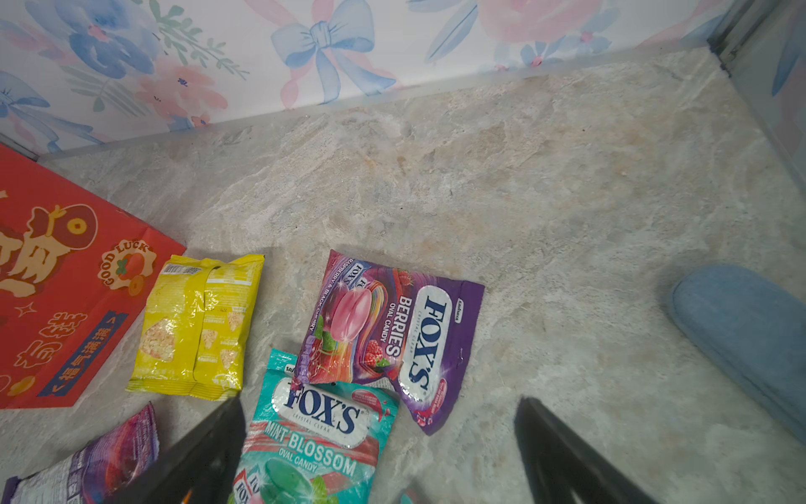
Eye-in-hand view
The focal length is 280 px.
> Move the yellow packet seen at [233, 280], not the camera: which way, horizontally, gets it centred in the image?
right
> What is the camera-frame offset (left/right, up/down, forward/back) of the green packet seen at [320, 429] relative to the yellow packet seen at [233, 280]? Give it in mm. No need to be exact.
right 111 mm / down 111 mm / back 73 mm
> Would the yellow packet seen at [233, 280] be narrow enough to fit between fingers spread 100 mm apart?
yes
